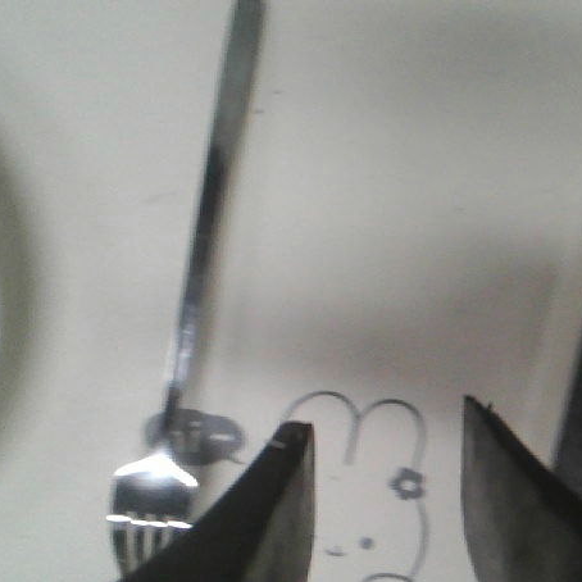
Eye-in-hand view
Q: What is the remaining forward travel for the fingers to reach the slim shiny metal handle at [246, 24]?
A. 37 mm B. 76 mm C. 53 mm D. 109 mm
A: D.
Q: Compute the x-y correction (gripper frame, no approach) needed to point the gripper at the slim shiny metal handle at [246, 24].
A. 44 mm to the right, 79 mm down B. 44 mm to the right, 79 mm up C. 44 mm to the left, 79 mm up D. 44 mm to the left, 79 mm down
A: C.
